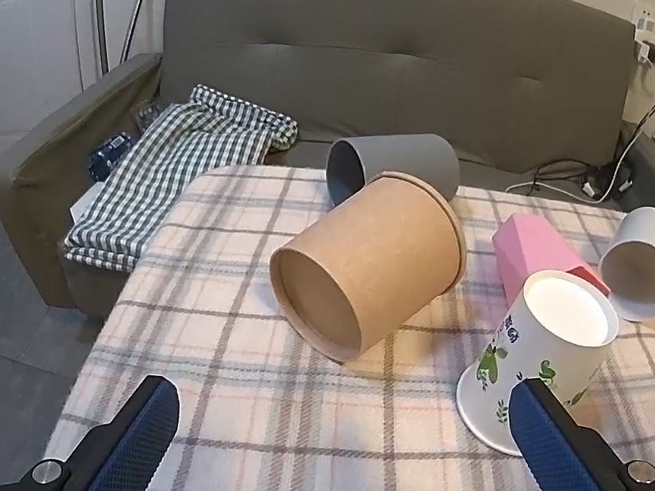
**To drag the white cup at (x=556, y=334) away from the grey cup at (x=384, y=159), should I pull it leftward in the picture?
[a] yes
[b] no**
b

**If the grey cup at (x=384, y=159) stays put and the white cup at (x=556, y=334) is nudged so they touch, which way is the white cup at (x=556, y=334) nudged, left or right, as the camera sees it?
[a] right
[b] left**
b

**If the photo is rotated 90 degrees clockwise, which ends up farther left: the brown paper cup at (x=349, y=279) or the grey cup at (x=384, y=159)?
[a] the grey cup
[b] the brown paper cup**
b

**Would the brown paper cup at (x=349, y=279) lead if the grey cup at (x=384, y=159) and the brown paper cup at (x=349, y=279) got reeled in toward the camera together?
[a] yes
[b] no**
a

**Counting pixel rows from the top of the image, which of the grey cup at (x=384, y=159) or the brown paper cup at (x=349, y=279) has the higher row index?
[a] the grey cup
[b] the brown paper cup**
b

